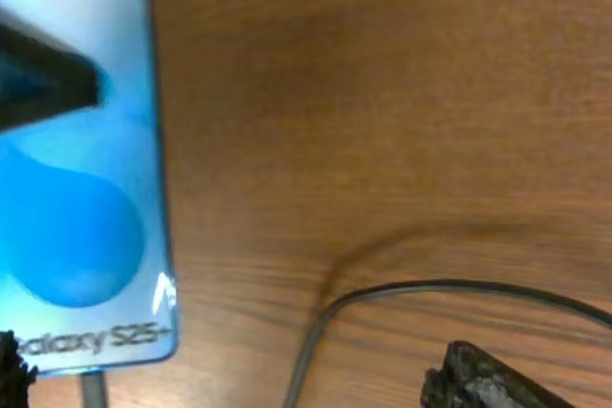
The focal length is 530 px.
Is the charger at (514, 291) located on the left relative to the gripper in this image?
No
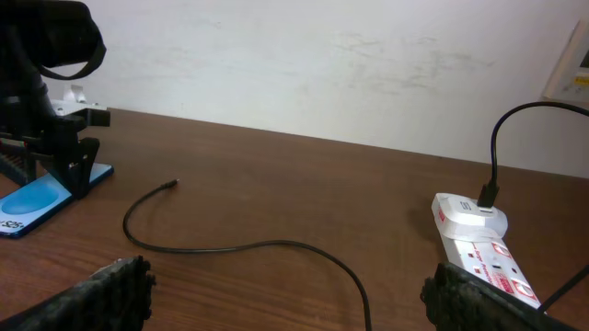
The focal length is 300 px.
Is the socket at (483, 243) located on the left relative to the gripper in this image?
No
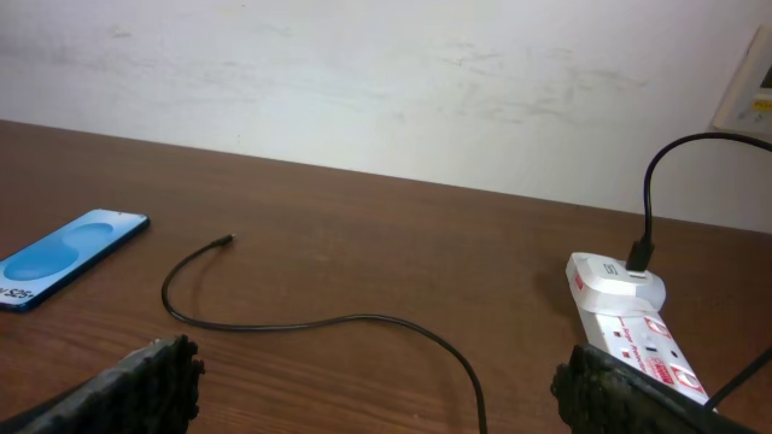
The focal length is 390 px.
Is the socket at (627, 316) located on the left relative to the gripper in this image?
No
